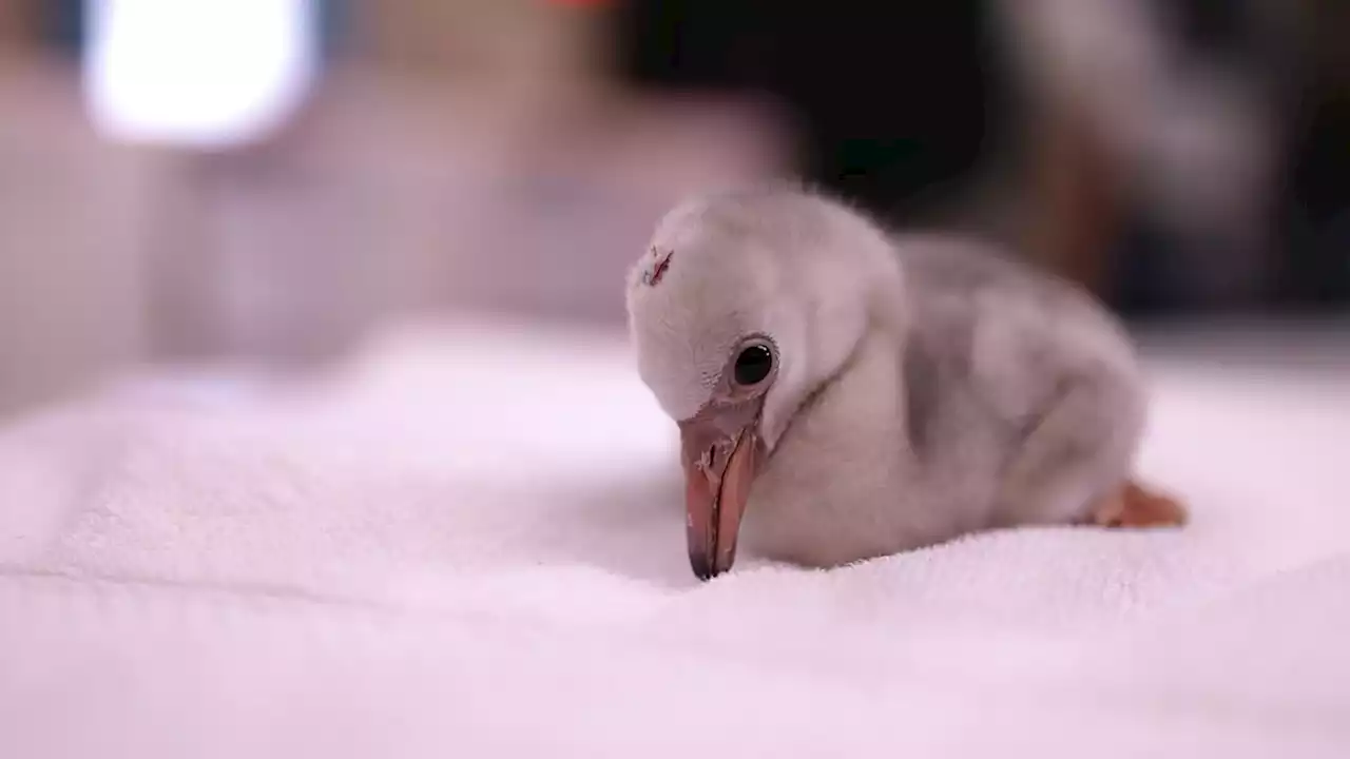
What is the distance between the camera and the baby bird (centimetres)? No need to be exact. Answer in JSON. -> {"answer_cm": 29}
